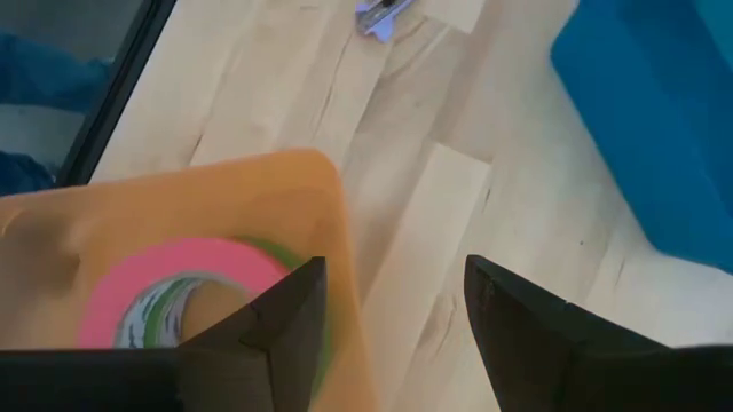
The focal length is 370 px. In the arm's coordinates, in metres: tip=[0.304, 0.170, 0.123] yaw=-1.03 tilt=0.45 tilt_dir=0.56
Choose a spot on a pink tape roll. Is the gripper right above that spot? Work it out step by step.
Pink tape roll: pixel (225, 258)
Spot straight below the gripper: (381, 255)
Gap right in the image ≈ -0.082 m
Gap up in the image ≈ 0.000 m
Image right, in the arm's axes = (cos(yaw), sin(yaw)) = (cos(-1.03), sin(-1.03)) = (0.515, -0.857)
Image up, in the arm's axes = (-sin(yaw), cos(yaw)) = (0.857, 0.515)
Move = gap right × image right + gap up × image up = -0.082 × (0.515, -0.857) + 0.000 × (0.857, 0.515) = (-0.042, 0.070) m
Goal = tip + move = (0.304, 0.170) + (-0.042, 0.070) = (0.262, 0.240) m
Distance to move = √((-0.042)² + 0.070²) = 0.082 m
Lined up (within 0.02 m)? 0.082 ≥ 0.02, so no
